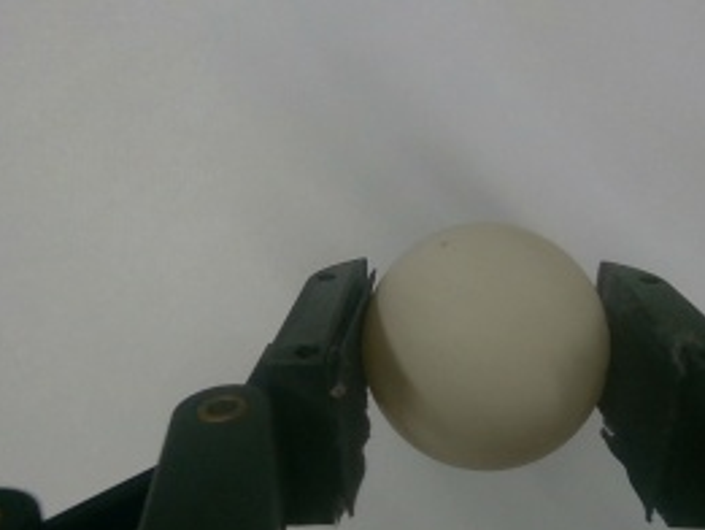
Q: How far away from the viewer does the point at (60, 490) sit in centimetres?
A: approx. 20.6 cm
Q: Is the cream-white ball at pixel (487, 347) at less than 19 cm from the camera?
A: yes
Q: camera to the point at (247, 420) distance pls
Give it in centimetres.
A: approx. 7.0 cm
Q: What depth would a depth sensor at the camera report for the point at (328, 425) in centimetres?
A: approx. 7.7 cm
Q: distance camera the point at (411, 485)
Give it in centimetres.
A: approx. 20.5 cm
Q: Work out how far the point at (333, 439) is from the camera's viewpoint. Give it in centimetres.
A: approx. 7.7 cm
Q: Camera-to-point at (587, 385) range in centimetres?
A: approx. 8.3 cm
